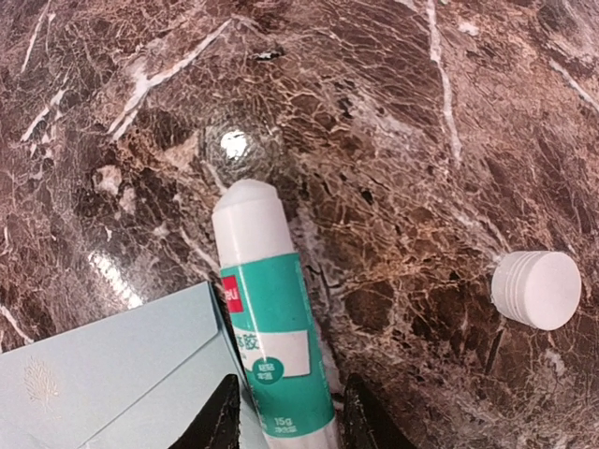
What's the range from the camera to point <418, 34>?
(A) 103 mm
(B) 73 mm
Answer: (A)
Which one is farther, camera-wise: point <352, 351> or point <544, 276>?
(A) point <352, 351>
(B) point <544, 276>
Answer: (A)
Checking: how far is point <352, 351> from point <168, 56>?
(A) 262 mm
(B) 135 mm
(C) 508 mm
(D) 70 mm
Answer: (B)
